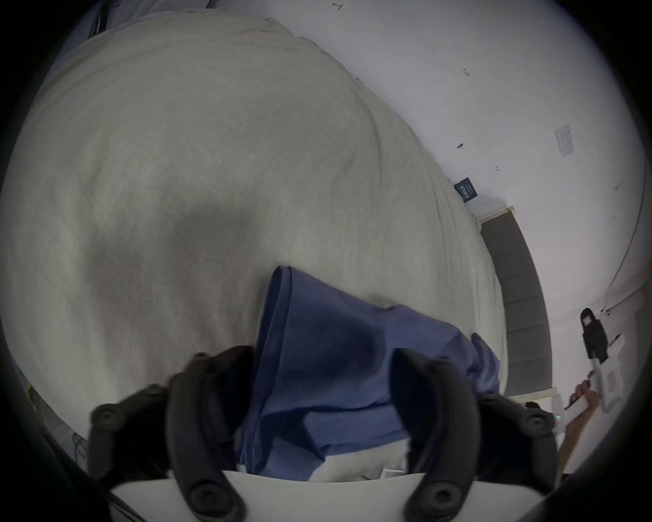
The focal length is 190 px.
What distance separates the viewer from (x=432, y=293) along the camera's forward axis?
264mm

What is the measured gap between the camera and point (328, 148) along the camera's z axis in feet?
0.67

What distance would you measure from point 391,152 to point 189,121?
0.34 metres

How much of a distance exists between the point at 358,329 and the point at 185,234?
131 mm

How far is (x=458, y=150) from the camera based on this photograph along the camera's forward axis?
2.686 feet

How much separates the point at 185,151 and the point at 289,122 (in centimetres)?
12.3

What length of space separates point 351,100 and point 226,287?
1.462ft

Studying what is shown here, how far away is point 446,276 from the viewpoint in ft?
1.06

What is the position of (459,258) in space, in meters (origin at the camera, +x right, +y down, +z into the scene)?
(0.354, -0.010, 0.435)

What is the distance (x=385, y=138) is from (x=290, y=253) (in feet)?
1.21

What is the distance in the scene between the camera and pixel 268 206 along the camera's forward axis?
0.14 metres

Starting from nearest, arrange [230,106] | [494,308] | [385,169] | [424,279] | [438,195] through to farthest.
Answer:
[230,106]
[424,279]
[385,169]
[438,195]
[494,308]

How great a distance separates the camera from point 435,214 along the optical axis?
38.3 centimetres

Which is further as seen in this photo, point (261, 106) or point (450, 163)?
point (450, 163)

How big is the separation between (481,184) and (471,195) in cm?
10.7

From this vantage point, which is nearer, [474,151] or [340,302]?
[340,302]

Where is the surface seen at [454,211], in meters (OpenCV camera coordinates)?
(0.457, -0.179, 0.577)

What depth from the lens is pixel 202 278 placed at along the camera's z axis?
0.09 meters

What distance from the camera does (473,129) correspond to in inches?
26.88

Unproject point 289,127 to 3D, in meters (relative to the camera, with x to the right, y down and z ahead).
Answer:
(-0.040, -0.146, 0.175)

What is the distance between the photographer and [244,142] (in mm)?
136

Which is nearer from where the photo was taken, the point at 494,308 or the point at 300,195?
the point at 300,195

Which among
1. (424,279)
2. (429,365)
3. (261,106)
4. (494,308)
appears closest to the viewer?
(429,365)
